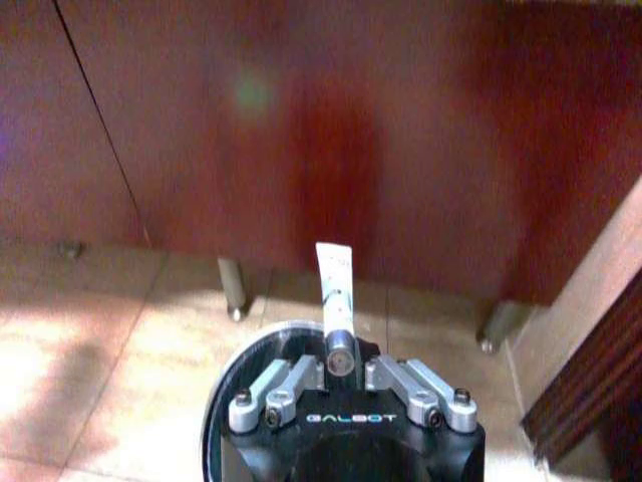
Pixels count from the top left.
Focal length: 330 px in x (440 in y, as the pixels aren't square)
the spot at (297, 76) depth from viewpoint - 0.420 m
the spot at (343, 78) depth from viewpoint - 0.413 m
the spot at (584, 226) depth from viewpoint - 0.499 m
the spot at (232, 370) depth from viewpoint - 0.434 m
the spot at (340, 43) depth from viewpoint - 0.389 m
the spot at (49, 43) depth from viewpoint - 0.433 m
